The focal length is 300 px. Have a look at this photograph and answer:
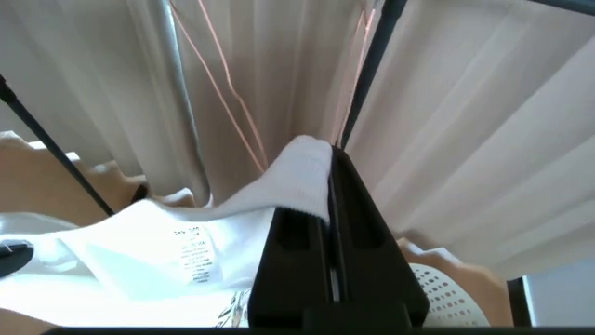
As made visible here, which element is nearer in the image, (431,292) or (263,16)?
(263,16)

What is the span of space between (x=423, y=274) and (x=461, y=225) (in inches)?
9.40

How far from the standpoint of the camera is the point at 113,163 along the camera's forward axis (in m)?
1.431

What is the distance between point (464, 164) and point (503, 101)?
21.2cm

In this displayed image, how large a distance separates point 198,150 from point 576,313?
4.645ft

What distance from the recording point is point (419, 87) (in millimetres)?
668

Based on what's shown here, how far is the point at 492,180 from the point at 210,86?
82.9cm

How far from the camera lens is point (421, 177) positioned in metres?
0.949

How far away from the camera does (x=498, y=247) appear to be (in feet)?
3.885

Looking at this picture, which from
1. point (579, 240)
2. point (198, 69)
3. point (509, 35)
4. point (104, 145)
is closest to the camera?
point (509, 35)

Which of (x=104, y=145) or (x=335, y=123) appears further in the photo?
(x=104, y=145)

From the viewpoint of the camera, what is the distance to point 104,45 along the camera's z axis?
0.744 m

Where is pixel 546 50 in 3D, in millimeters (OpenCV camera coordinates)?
(451, -212, 541)

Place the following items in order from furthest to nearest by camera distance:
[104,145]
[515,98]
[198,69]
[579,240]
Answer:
[104,145], [579,240], [198,69], [515,98]

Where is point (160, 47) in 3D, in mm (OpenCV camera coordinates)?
(-320, -282, 704)

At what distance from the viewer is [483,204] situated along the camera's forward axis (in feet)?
3.174

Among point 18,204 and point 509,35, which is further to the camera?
point 18,204

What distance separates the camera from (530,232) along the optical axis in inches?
40.79

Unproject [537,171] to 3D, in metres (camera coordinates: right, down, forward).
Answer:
(0.636, 0.010, 0.789)

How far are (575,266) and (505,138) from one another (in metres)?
0.745

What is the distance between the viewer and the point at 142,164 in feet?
3.796

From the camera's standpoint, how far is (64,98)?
3.268 feet

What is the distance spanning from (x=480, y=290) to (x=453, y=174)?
0.815 m
